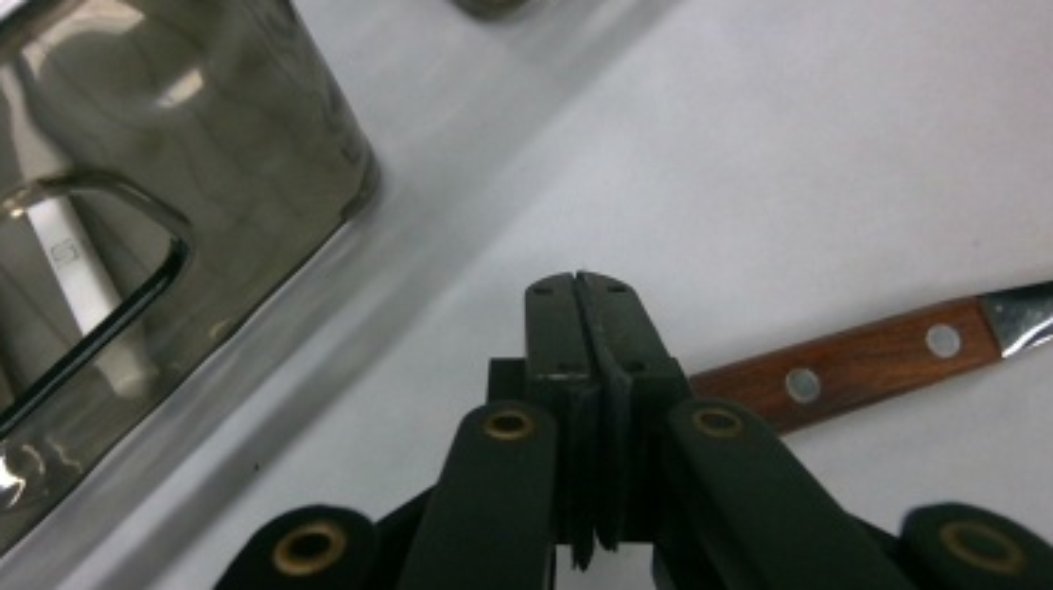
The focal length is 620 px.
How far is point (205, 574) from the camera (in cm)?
11.2
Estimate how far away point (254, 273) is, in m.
0.112
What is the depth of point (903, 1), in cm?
13.9
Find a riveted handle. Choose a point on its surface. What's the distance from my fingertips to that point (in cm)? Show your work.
Where the fingertips would meet: at (576, 322), depth ≈ 11.4 cm
Riveted handle: at (864, 364), depth ≈ 10.8 cm
Forward = object depth - fingertip depth = 10.8 - 11.4 = -0.6 cm
Right of the fingertips ≈ 5.0 cm
Down from the fingertips ≈ 0.7 cm
Straight-line distance = √(forward² + right² + down²) = √((-0.6)² + 5.0² + 0.7²) = 5.1 cm
